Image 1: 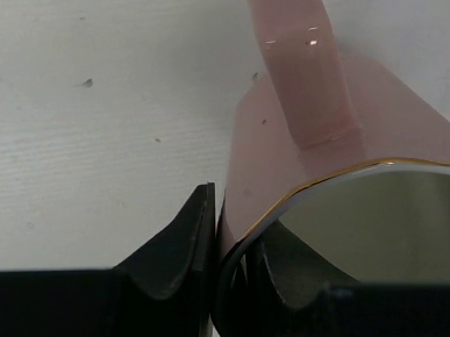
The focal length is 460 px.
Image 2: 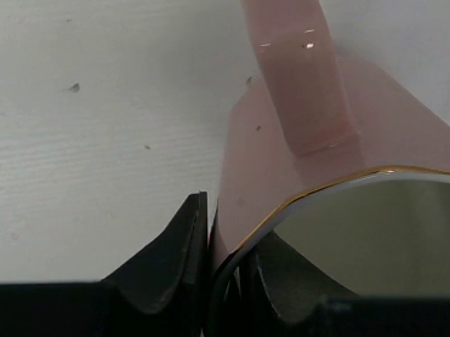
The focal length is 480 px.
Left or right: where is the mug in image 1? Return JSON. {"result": "right"}
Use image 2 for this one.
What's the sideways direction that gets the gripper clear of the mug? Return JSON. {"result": "left"}
